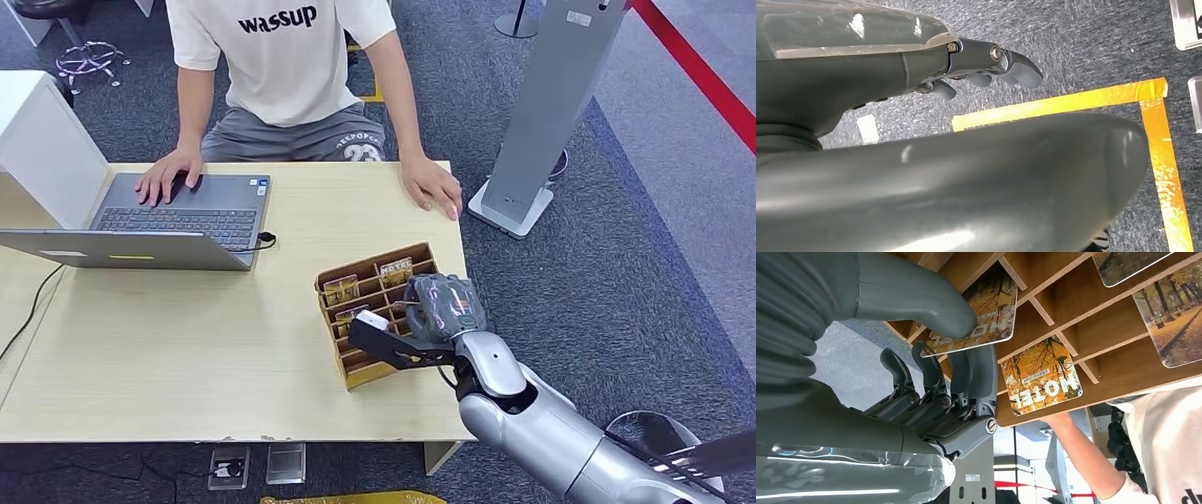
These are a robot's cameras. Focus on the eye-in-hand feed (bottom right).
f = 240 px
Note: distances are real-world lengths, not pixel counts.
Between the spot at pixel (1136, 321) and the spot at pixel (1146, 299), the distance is 0.4 inches.
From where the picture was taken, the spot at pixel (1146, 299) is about 3.7 inches away.
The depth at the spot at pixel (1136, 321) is 4.0 inches.
